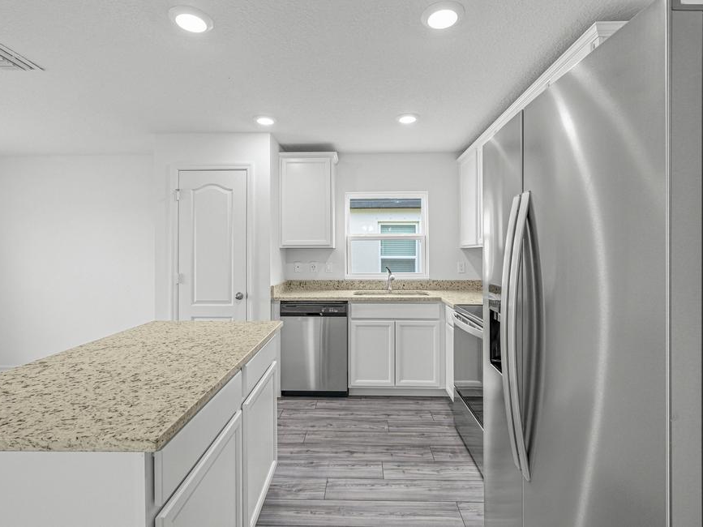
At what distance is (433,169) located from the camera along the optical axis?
429 centimetres

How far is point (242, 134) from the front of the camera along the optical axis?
3540 millimetres

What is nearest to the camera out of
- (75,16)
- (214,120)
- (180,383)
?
(180,383)

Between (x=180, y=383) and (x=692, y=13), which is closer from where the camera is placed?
(x=692, y=13)

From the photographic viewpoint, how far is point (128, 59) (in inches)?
87.3

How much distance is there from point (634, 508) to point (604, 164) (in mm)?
659

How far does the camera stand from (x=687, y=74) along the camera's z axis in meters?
0.63

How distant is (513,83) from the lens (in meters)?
2.56

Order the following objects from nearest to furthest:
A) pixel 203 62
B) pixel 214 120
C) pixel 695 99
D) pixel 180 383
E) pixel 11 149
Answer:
pixel 695 99 < pixel 180 383 < pixel 203 62 < pixel 214 120 < pixel 11 149

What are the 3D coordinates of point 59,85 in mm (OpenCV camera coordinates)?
(-1936, -1180, 2564)

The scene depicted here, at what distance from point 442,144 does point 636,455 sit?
3.64 metres

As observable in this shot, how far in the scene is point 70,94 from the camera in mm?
2714

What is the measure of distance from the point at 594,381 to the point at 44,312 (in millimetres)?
5451

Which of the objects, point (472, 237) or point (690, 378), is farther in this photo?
point (472, 237)

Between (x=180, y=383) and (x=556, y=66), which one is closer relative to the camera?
(x=180, y=383)

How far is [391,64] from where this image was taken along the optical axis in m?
2.28

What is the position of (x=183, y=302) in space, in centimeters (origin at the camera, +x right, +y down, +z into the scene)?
(-154, 35, 356)

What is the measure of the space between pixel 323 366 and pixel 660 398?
312 centimetres

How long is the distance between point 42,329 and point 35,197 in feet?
4.98

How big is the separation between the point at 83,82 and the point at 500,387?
301 centimetres

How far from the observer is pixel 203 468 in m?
1.08

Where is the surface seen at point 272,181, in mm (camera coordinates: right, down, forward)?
(-739, -773, 3645)

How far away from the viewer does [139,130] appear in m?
3.50
